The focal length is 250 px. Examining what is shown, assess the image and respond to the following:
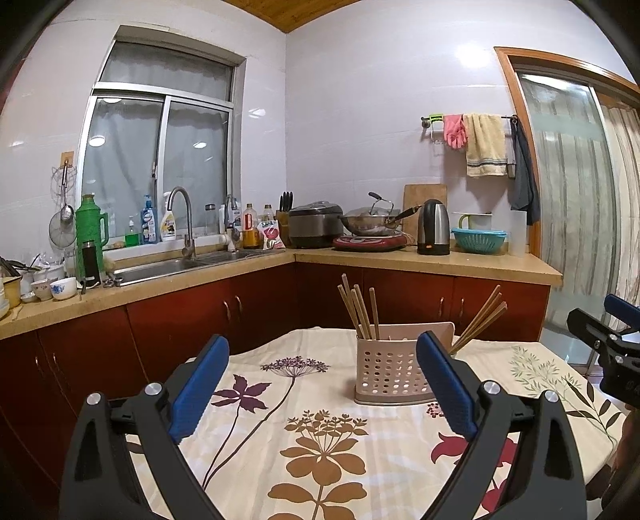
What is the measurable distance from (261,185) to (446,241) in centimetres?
129.5

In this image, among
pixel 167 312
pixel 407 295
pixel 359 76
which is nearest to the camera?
pixel 167 312

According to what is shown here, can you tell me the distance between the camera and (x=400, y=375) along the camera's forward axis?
38.6 cm

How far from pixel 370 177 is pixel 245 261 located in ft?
3.156

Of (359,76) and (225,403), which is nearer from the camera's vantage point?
(225,403)

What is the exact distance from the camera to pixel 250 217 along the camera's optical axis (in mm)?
1382

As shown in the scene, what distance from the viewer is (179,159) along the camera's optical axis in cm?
129.8

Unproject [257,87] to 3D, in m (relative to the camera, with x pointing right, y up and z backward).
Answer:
(-0.493, 1.409, -1.472)

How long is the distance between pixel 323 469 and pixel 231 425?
0.599 ft

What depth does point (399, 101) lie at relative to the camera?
1214mm

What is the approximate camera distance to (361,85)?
1323 millimetres

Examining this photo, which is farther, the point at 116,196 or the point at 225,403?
the point at 116,196

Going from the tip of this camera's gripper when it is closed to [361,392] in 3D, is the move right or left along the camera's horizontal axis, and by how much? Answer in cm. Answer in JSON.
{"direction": "right", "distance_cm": 7.4}

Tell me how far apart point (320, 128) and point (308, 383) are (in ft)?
5.518

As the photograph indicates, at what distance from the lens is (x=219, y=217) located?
4.680 feet

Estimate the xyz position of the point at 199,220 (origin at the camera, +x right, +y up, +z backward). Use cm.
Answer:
(-80.8, 32.6, -146.1)

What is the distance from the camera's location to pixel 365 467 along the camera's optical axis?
267 millimetres

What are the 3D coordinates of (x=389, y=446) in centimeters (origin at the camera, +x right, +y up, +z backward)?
(10.7, -28.0, -30.2)

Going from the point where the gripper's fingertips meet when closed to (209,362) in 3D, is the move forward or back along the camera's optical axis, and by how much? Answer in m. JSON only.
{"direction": "back", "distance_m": 0.040}

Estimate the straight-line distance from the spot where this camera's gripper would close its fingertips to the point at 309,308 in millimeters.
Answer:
1059

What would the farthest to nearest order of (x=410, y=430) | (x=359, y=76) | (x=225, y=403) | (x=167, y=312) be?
1. (x=359, y=76)
2. (x=167, y=312)
3. (x=225, y=403)
4. (x=410, y=430)

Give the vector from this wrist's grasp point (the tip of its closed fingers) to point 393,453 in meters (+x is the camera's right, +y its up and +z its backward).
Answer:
(0.111, -0.247, -0.156)

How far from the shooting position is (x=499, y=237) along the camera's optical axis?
0.865 m

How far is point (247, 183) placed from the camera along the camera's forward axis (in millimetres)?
1555

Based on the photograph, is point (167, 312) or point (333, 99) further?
point (333, 99)

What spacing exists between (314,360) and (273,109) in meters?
1.874

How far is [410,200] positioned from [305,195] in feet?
2.599
